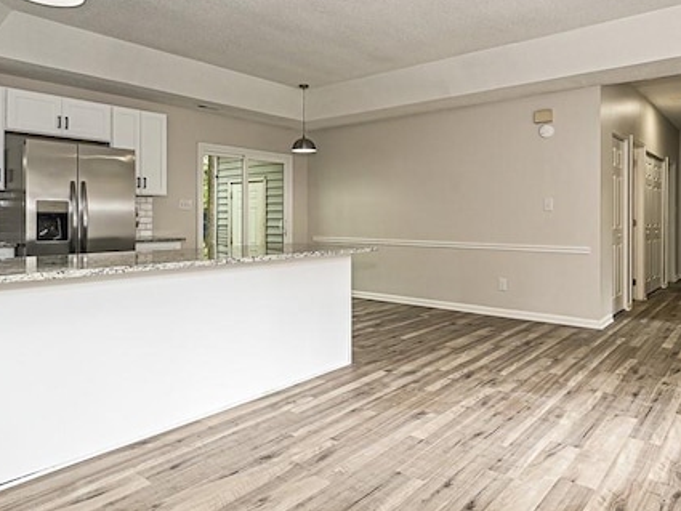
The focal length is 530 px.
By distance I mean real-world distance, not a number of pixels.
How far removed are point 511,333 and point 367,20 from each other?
3.12 metres

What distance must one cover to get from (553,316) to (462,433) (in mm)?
3130

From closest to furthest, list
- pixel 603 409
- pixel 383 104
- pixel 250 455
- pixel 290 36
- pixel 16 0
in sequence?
pixel 250 455 < pixel 603 409 < pixel 16 0 < pixel 290 36 < pixel 383 104

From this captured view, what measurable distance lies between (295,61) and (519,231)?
9.83ft

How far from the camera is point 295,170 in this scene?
7.57m

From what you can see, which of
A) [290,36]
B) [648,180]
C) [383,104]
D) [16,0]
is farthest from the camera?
[648,180]

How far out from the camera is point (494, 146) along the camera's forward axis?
5777 mm

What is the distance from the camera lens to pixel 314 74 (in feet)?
19.5

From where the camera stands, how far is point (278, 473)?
94.8 inches

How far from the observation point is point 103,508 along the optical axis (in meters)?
2.16

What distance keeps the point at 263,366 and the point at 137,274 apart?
3.49 feet

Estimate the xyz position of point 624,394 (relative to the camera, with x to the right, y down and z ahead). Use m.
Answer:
(1.81, 0.88, 3.33)

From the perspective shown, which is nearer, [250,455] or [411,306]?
[250,455]

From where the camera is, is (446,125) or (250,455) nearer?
(250,455)

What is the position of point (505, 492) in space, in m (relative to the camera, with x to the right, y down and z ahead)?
(0.69, 0.98, 2.21)

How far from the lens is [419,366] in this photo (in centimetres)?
401

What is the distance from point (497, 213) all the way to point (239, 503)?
4476 mm

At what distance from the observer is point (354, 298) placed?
729 cm

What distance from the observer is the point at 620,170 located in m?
6.04

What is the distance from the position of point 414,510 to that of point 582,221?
399 cm

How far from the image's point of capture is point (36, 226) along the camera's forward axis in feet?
14.6

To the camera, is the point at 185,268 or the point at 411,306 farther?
the point at 411,306

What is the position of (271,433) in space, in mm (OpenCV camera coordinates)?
(-357, 929, 2840)
